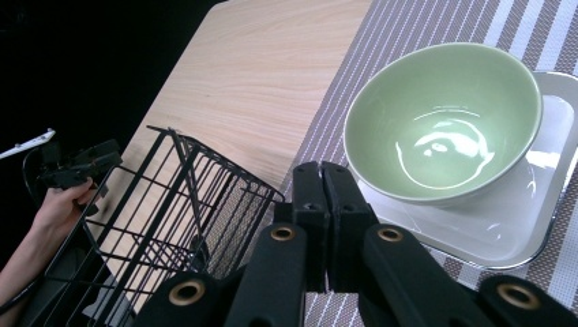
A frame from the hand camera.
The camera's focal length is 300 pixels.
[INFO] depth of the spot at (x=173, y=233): 42.6 cm
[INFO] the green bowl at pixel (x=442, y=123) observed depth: 24.5 cm
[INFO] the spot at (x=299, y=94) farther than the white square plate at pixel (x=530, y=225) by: 20.3 cm
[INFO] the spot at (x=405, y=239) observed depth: 6.8 cm
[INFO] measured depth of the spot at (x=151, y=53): 120.5 cm
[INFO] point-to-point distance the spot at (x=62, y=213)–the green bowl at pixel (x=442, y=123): 60.1 cm
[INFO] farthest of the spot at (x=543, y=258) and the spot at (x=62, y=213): the spot at (x=62, y=213)
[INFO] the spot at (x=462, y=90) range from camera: 22.5 cm
